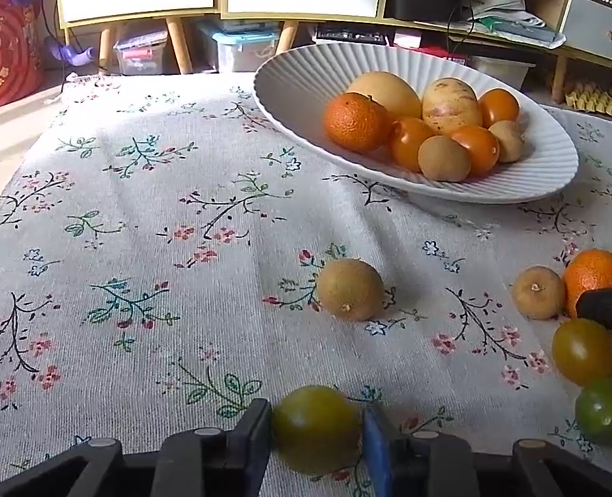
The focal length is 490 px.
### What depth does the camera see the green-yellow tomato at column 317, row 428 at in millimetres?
Roughly 133 mm.

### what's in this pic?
A gripper is at a small green-yellow fruit or tomato on a floral tablecloth, with a white plate of mixed round produce behind it.

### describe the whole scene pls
A table is covered with a pale cloth printed with sprigs of flowers and leaves, and round produce in orange, tan and green is spread over it. A white ridged dish holds more of it toward the back. Behind the table there's low furniture on wooden legs with plastic boxes and papers around it.

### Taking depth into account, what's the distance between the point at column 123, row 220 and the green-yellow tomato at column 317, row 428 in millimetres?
153 mm

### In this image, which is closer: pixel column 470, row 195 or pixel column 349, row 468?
That's pixel column 349, row 468.

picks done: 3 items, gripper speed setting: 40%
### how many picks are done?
3 items

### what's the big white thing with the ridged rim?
It's a shallow dish or plate holding produce.

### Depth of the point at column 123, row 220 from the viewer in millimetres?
Depth: 232 mm.

